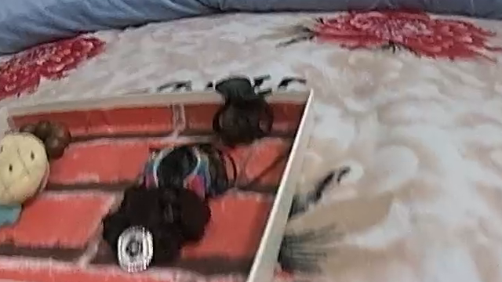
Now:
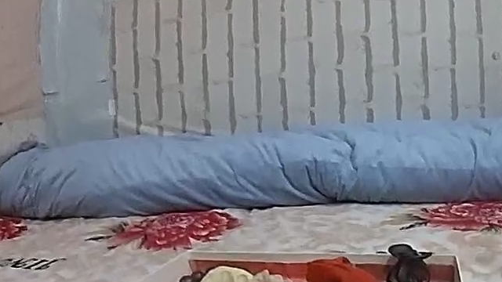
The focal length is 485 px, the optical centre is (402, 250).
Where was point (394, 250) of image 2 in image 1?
[224, 87]
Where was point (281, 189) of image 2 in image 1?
[156, 3]
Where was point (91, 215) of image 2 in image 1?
out of view
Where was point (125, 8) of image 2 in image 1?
out of view
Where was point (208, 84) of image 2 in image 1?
out of view
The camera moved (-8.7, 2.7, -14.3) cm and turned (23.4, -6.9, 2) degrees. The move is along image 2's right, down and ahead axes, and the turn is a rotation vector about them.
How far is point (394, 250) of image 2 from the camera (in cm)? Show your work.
In image 1: (224, 87)
Lens distortion: too large to triangulate
Depth ≈ 51.4 cm
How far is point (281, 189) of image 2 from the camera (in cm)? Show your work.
In image 1: (156, 3)
Lens distortion: too large to triangulate
Depth ≈ 94.8 cm
